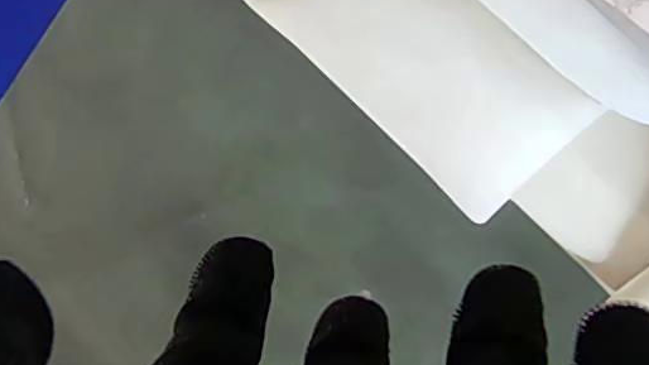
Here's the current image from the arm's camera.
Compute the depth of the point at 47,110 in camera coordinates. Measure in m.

About 0.652 meters

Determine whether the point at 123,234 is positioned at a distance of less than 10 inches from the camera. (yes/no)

No

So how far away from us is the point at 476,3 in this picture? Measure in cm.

About 61.0 centimeters

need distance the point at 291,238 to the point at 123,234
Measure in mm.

About 161 millimeters

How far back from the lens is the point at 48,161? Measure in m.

About 0.656 meters

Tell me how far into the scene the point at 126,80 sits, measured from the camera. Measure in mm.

About 643 millimeters

